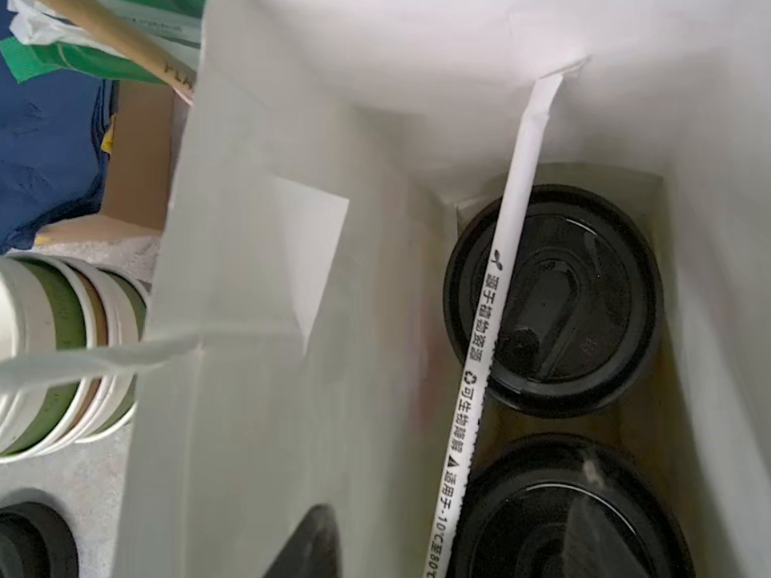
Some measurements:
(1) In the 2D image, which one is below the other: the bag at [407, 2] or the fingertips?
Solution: the fingertips
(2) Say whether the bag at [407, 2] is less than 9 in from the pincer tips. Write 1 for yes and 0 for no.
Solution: 1
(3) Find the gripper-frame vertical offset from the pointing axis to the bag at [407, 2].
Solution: 3.0 in up
